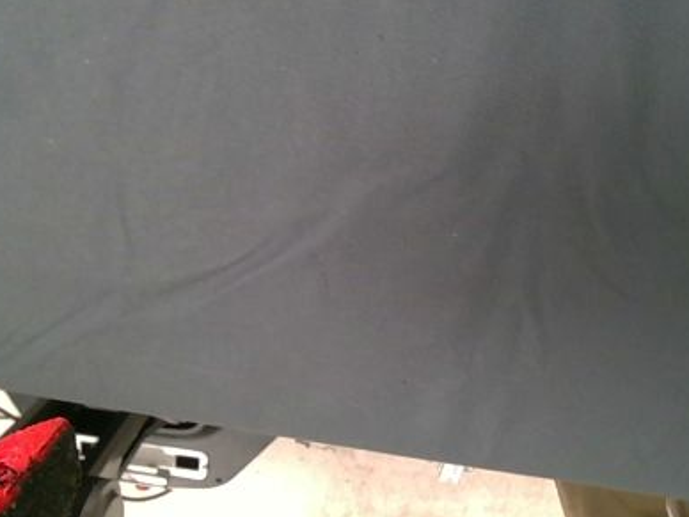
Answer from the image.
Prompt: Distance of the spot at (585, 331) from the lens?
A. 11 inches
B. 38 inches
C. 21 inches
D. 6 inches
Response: A

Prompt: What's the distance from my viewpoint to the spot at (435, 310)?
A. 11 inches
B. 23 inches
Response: A

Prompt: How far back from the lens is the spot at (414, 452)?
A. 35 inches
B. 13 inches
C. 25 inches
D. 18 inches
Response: B

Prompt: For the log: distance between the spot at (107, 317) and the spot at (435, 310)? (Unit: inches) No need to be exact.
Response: 6 inches

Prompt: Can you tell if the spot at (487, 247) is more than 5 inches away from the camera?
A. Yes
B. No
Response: A

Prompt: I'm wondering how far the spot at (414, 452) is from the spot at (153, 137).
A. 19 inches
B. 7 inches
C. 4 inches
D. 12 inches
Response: B

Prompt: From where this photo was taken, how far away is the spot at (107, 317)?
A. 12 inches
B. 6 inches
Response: A

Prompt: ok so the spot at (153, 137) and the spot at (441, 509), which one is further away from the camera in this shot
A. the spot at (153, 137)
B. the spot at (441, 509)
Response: B

